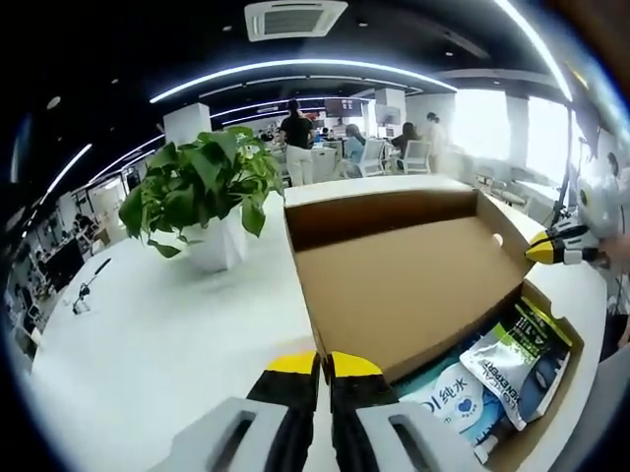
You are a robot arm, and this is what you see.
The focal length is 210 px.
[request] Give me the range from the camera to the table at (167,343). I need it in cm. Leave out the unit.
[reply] 25.5
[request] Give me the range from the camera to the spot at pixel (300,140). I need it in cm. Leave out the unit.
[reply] 232.6
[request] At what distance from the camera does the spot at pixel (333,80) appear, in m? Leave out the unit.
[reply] 3.878
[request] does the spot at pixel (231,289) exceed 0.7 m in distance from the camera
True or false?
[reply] false
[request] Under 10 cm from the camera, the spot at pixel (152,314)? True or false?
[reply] false
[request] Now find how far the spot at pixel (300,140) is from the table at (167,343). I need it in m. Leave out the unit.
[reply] 2.642
